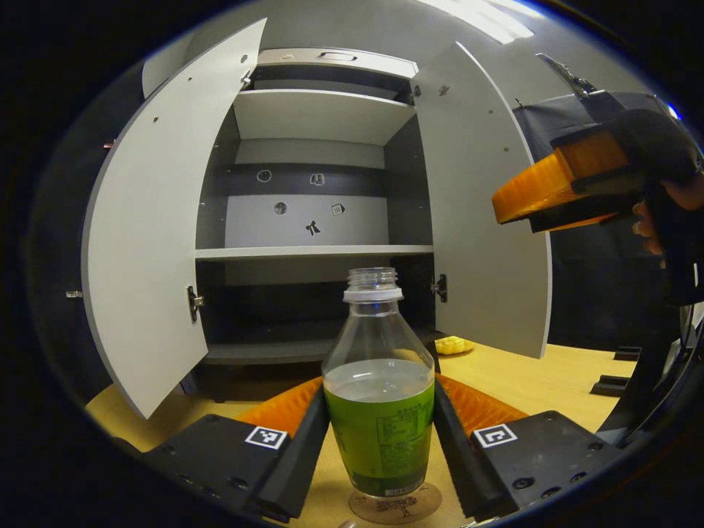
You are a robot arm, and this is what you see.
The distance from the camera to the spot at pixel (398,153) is sixty-four centimetres.
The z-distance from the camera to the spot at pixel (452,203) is forty centimetres.
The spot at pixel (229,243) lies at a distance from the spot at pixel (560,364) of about ninety-eight centimetres.
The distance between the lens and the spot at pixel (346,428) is nine centimetres.
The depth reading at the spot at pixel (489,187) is thirty-one centimetres.
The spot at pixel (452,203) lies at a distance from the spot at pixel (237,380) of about sixty-eight centimetres.
